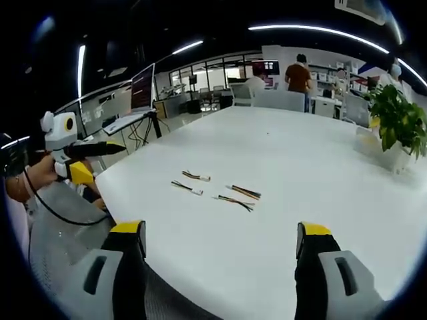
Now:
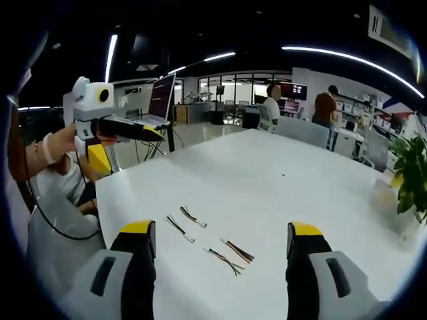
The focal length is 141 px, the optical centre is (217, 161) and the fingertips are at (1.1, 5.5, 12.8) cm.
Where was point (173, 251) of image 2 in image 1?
[184, 205]
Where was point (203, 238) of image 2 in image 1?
[210, 189]
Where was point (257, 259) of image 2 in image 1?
[263, 195]
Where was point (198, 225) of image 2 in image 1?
[202, 181]
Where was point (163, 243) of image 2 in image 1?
[172, 202]
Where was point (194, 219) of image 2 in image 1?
[197, 176]
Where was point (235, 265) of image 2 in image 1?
[245, 203]
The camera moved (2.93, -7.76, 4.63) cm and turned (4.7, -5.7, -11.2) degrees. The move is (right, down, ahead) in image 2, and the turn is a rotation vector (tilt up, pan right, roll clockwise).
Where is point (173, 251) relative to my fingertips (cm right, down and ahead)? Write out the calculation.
In image 1: (184, 205)
Lens distortion: too large to triangulate
Depth ≈ 23.4 cm
Right of the camera ≈ -9.0 cm
Down from the camera ≈ 18.2 cm
From the fingertips = (right, down, depth) - fingertips = (-9.0, 18.2, 23.4) - (1.1, 5.5, 12.8) = (-10.1, 12.7, 10.6) cm
Between the fingers? no
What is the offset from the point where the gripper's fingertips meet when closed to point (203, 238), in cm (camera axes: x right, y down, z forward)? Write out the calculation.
In image 1: (210, 189)
Lens distortion: too large to triangulate
Depth ≈ 27.0 cm
Right of the camera ≈ -3.0 cm
Down from the camera ≈ 16.5 cm
From the fingertips = (right, down, depth) - fingertips = (-3.0, 16.5, 27.0) - (1.1, 5.5, 12.8) = (-4.1, 11.0, 14.2) cm
Between the fingers? no
